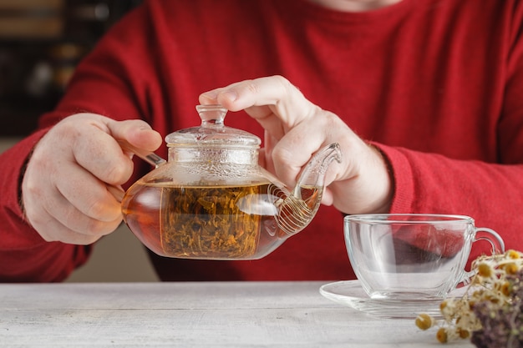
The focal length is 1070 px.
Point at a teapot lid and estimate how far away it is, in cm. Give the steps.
Pixel: (212, 131)
Opposite edges: (167, 135), (259, 138)
Span in pixels = sqrt((259 - 167)^2 + (138 - 135)^2) = 92 px
Physical span ≈ 7.2 cm
Depth = focal length * physical span / span in pixels = 1070 * 7.2 / 92 = 83.7 cm
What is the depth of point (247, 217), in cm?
81.8
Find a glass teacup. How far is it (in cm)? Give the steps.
Pixel: (413, 254)
Opposite edges: (349, 255), (503, 249)
Span in pixels = sqrt((503 - 349)^2 + (255 - 249)^2) = 154 px
Physical span ≈ 11.8 cm
Depth = focal length * physical span / span in pixels = 1070 * 11.8 / 154 = 82.0 cm
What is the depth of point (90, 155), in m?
0.88
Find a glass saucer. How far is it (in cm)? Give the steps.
Pixel: (380, 305)
Opposite edges: (320, 292), (462, 294)
Span in pixels = sqrt((462 - 320)^2 + (294 - 292)^2) = 142 px
Physical span ≈ 10.9 cm
Depth = focal length * physical span / span in pixels = 1070 * 10.9 / 142 = 82.1 cm
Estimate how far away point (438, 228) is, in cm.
81.1
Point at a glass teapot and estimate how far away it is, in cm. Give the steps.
Pixel: (219, 195)
Opposite edges: (122, 200), (322, 189)
Span in pixels = sqrt((322 - 122)^2 + (200 - 189)^2) = 200 px
Physical span ≈ 15.6 cm
Depth = focal length * physical span / span in pixels = 1070 * 15.6 / 200 = 83.5 cm
